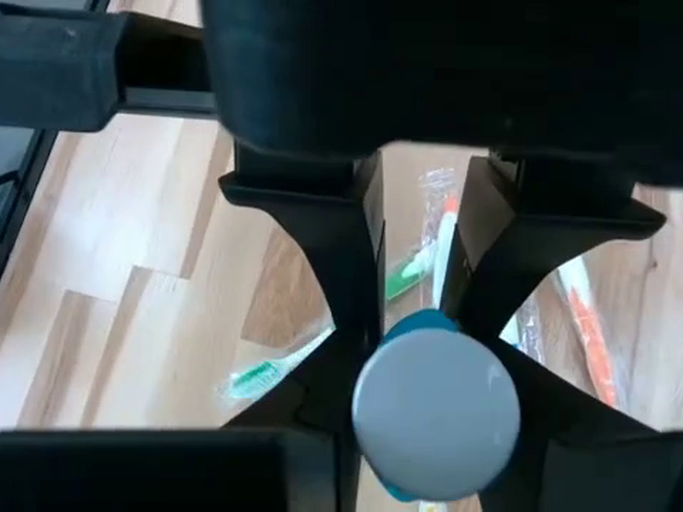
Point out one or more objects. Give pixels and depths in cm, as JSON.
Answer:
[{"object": "cap", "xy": [437, 406], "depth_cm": 6.4}]

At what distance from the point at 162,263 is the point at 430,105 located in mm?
293

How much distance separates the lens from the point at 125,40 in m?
0.085

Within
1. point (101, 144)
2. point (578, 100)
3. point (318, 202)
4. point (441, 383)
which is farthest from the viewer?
point (101, 144)

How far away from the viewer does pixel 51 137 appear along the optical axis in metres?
0.346

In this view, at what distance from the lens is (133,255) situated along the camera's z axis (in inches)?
12.04

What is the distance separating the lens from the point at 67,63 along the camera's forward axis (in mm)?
79

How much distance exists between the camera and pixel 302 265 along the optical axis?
0.275 m

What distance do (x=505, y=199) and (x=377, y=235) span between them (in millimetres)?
30

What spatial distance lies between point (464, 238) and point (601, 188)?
0.034 m

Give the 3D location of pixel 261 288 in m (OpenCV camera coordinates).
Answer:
(-0.047, 0.019, 0.278)

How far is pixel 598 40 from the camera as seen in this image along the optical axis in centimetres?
2.6

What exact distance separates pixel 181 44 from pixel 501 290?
86 mm

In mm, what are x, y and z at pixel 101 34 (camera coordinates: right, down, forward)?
(-42, -39, 83)

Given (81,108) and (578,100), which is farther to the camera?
(81,108)

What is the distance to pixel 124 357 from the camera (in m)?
0.291

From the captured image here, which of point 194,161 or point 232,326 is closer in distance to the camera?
point 232,326

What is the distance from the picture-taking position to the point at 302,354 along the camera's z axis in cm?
26.1
